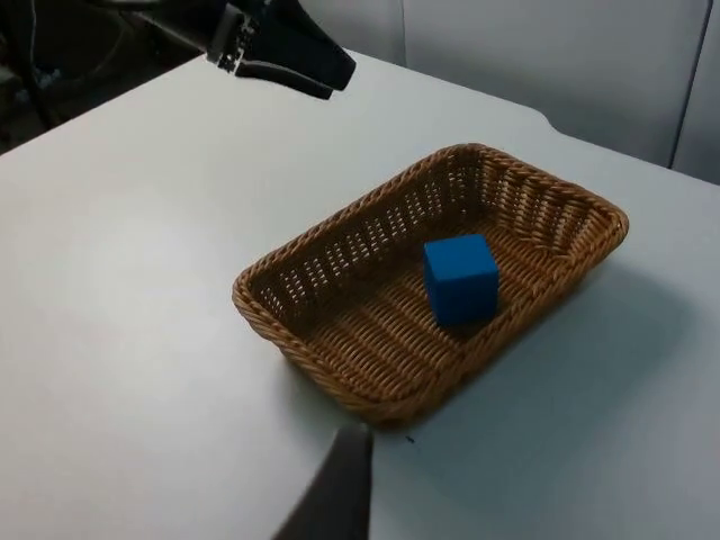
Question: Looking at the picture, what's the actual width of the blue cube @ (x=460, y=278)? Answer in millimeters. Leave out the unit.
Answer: 60

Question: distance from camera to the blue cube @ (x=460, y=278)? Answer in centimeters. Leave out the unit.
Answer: 52.8

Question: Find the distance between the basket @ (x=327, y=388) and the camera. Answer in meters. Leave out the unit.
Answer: 0.458

